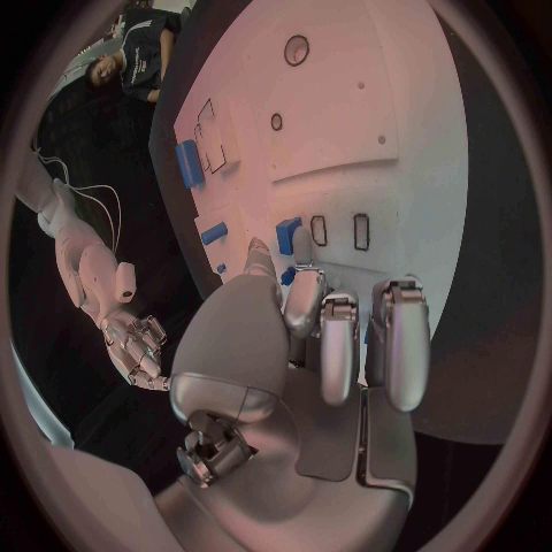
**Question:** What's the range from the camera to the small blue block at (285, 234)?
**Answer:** 13.3 centimeters

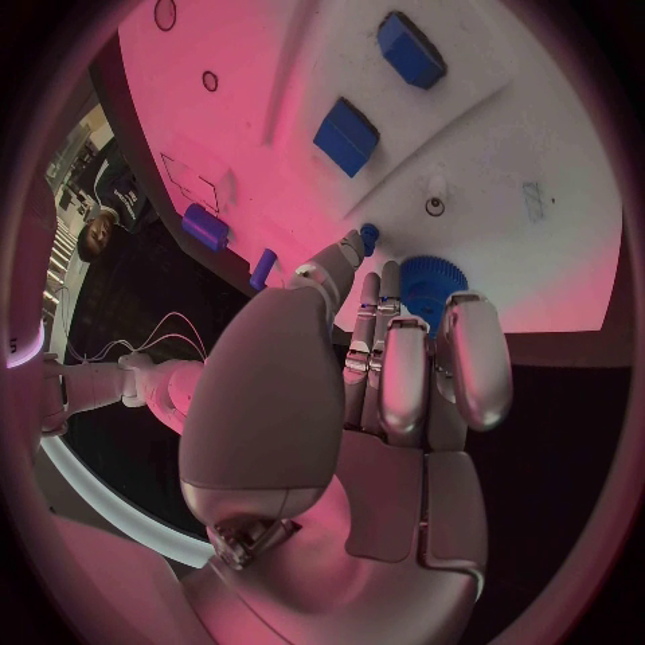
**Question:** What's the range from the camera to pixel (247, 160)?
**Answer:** 11.0 centimeters

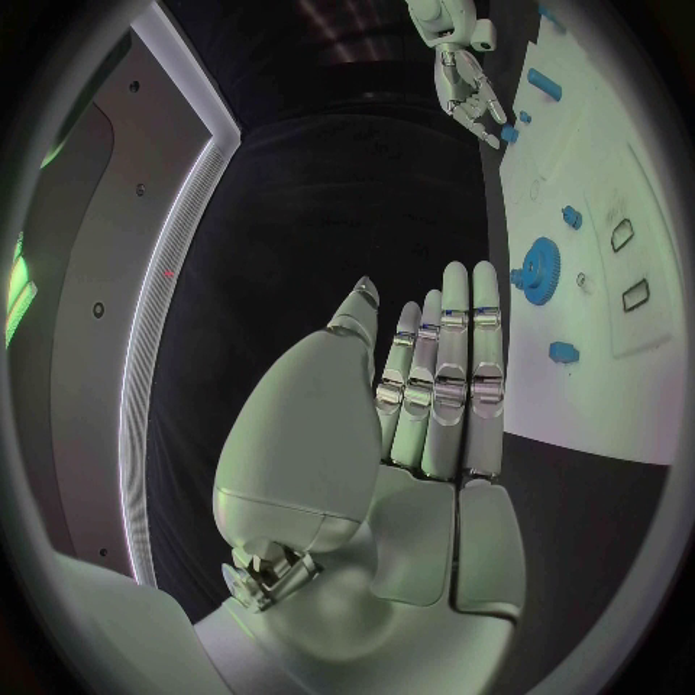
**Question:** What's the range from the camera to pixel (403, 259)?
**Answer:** 60.9 centimeters

